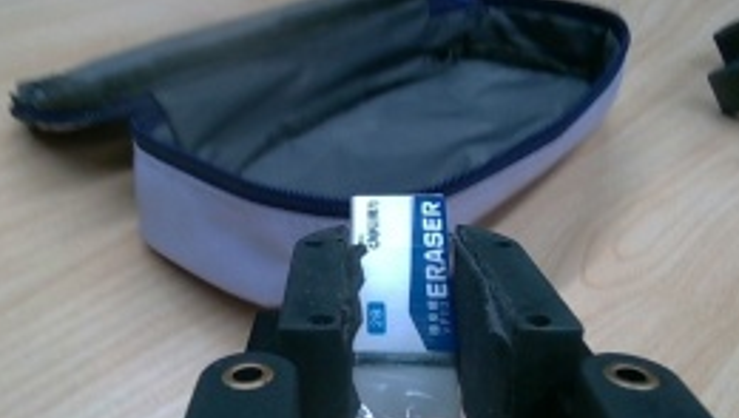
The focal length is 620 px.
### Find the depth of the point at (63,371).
about 17.1 cm

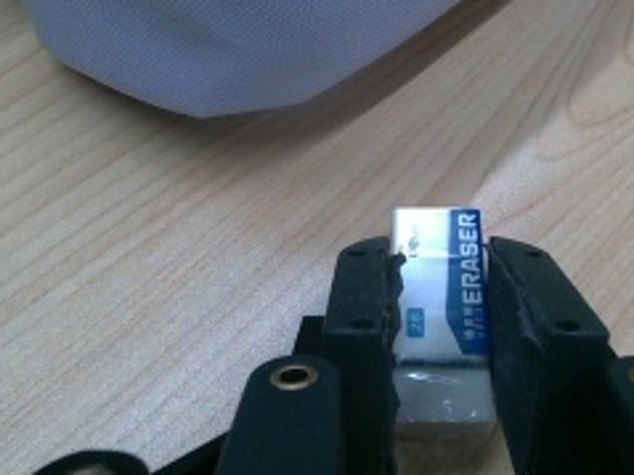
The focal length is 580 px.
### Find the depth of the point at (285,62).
about 11.2 cm

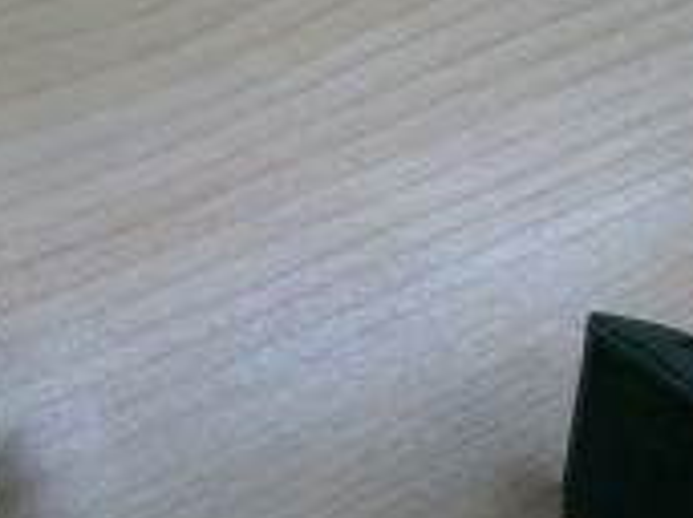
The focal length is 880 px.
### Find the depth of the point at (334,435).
about 10.8 cm

